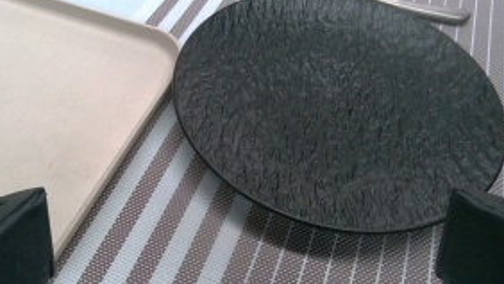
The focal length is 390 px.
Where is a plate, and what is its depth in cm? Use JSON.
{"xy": [338, 104], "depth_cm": 26.0}
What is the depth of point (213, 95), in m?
0.251
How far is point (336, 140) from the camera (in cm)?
24.3
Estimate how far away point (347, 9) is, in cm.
29.9
